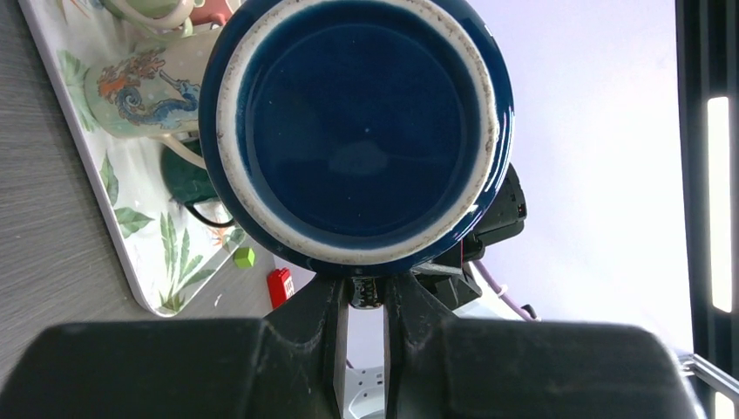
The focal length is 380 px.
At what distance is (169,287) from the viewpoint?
428 millimetres

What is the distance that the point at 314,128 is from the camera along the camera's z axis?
10.4 cm

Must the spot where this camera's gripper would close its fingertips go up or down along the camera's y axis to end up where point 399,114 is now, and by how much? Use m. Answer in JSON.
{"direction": "up", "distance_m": 0.044}

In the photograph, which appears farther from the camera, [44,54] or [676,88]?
[676,88]

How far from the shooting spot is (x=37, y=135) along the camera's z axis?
295 millimetres

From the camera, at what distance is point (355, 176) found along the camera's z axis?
10.6 cm

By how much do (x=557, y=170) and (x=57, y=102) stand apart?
0.84 meters

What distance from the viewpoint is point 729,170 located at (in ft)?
6.35

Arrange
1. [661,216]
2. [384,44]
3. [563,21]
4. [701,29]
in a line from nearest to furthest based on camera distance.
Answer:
[384,44] → [563,21] → [661,216] → [701,29]

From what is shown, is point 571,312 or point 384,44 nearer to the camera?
point 384,44

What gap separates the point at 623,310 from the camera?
870mm

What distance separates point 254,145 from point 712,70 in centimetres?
274.3

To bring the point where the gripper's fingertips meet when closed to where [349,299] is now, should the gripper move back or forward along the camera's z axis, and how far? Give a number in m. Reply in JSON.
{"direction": "back", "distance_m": 0.034}

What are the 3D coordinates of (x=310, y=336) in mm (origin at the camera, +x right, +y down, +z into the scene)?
(-10, 22, 67)

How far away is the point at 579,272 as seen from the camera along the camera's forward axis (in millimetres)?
857

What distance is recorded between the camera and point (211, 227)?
0.55m

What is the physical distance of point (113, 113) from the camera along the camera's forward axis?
13.68 inches

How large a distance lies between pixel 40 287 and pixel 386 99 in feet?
1.04

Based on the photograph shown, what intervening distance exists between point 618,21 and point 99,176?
0.93 m

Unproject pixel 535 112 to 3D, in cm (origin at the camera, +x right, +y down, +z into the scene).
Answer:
(35.2, -21.1, 79.5)

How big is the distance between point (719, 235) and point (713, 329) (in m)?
0.57

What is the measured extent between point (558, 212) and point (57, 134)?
0.86 m

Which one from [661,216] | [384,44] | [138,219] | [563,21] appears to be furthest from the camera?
[661,216]

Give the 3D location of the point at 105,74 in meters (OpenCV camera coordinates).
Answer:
(-0.242, -0.126, 0.343)

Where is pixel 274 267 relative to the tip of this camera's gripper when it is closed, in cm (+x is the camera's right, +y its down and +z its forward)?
(-20.3, 10.3, 67.1)

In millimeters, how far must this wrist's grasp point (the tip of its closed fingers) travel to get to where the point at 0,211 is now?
276

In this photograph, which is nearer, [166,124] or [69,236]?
[69,236]
